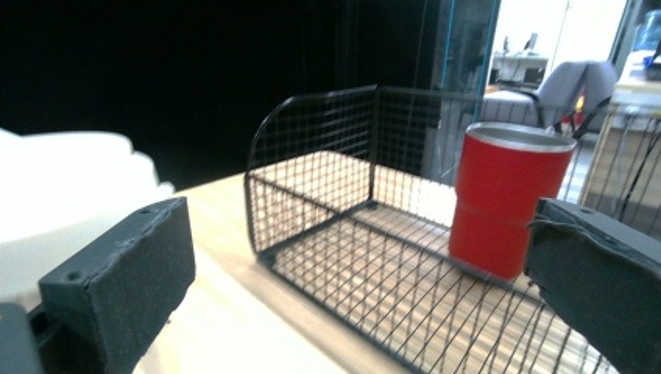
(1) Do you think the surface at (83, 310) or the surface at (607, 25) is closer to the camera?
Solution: That's the surface at (83, 310).
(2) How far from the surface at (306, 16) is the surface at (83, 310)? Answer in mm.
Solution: About 1513 mm apart.
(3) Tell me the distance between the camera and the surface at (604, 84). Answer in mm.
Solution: Around 2724 mm.
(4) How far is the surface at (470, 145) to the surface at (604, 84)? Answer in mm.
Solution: Roughly 3309 mm.
